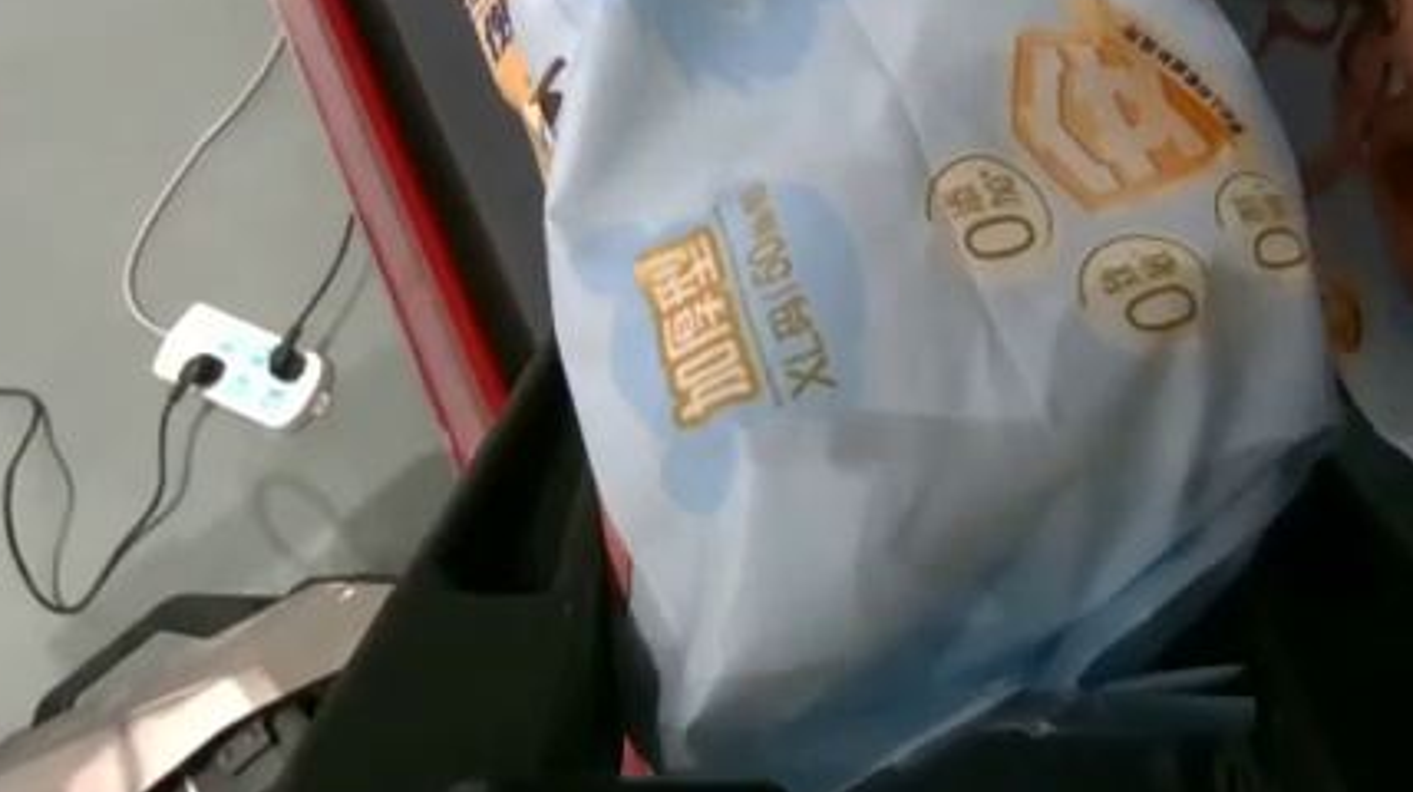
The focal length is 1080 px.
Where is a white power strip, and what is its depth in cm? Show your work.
Position in the image: (275, 400)
Edges: (229, 407), (263, 332)
Span in the image = √((263 − 229)² + (407 − 332)²) = 82 px
Real span ≈ 8.9 cm
Distance = focal length × real span ÷ span in the image = 1080 × 8.9 ÷ 82 = 117.2 cm
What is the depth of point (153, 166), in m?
1.27
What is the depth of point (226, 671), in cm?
86.0
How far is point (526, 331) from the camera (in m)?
0.21
